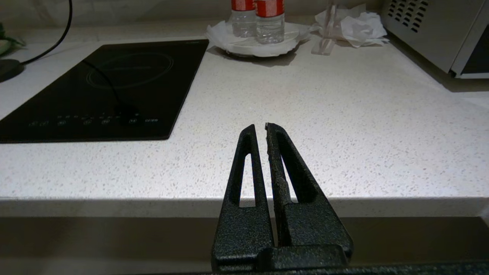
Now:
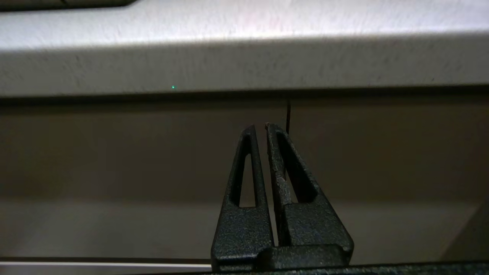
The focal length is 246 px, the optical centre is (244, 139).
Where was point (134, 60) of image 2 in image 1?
[183, 201]
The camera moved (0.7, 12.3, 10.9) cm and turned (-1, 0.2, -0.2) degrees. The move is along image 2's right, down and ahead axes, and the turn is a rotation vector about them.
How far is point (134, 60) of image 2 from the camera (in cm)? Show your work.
Match in image 1: (183, 201)
Lens distortion: small
Corrected for the turn = (183, 201) rotated by (1, -0.2, 0.2) degrees = (182, 196)
Parallax in y = 196 − 60 = 136 px
Pixels from centre = 196 − 139 = 57 px
Depth = (focal length × move down − pixels from centre × move ahead) ÷ parallax = (246 × 12.3 − 57 × 10.9) ÷ 136 = (3025.8 − 621.3) ÷ 136 = 2404.5 ÷ 136 = 17.7 cm
